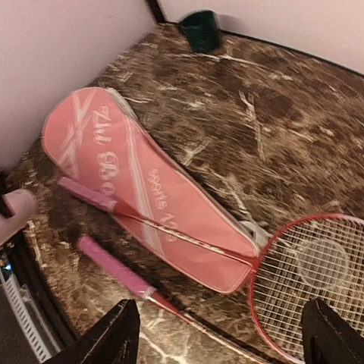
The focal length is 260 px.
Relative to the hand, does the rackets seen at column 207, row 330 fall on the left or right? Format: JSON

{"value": "left"}

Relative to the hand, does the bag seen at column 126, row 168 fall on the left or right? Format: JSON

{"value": "left"}

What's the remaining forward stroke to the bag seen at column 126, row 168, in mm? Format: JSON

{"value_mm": 362}

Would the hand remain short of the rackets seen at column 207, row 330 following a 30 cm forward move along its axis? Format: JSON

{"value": false}

